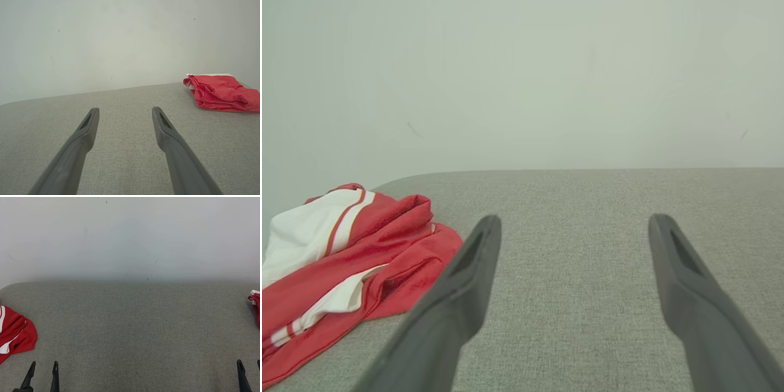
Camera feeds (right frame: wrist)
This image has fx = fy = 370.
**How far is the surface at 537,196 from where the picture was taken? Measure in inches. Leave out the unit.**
16.4

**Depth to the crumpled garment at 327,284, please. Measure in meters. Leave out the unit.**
0.290

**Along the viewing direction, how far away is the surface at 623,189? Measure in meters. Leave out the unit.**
0.407

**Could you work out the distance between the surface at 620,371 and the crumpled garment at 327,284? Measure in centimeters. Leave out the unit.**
21.8

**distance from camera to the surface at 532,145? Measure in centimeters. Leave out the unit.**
65.3

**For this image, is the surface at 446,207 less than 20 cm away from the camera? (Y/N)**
N

